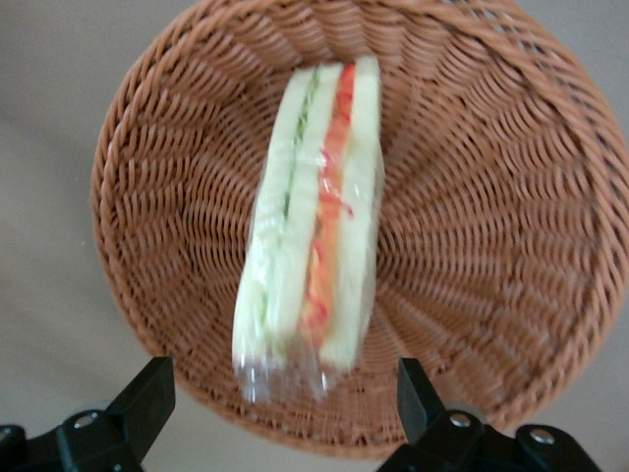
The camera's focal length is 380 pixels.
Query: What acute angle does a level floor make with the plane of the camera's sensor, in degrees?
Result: 24 deg
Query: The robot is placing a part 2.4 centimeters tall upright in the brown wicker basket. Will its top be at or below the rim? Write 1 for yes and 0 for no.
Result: 1
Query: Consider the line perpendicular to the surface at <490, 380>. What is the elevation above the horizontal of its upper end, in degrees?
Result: 27 deg
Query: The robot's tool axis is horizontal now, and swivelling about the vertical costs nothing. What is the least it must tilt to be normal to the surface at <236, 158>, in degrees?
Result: 82 deg
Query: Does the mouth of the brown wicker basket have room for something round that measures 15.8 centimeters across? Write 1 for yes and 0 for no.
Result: 1
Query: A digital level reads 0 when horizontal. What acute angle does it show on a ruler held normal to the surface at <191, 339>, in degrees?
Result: 31 deg
